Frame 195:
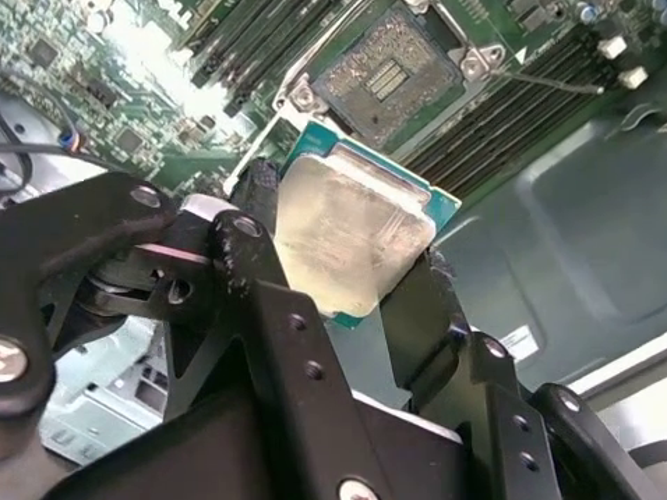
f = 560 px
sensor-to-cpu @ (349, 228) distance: 0.143 m
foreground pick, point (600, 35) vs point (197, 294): Point (197, 294)
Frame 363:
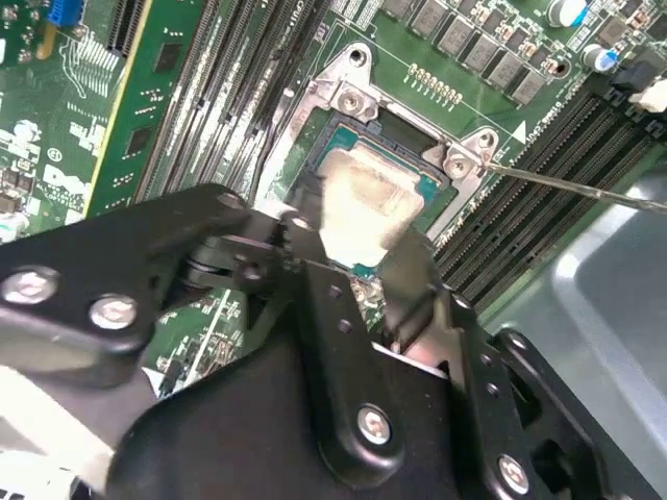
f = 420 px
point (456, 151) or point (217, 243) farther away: Point (456, 151)
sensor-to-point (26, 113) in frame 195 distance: 0.298 m
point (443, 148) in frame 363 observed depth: 0.151 m
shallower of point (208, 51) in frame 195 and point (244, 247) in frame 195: Point (244, 247) in frame 195
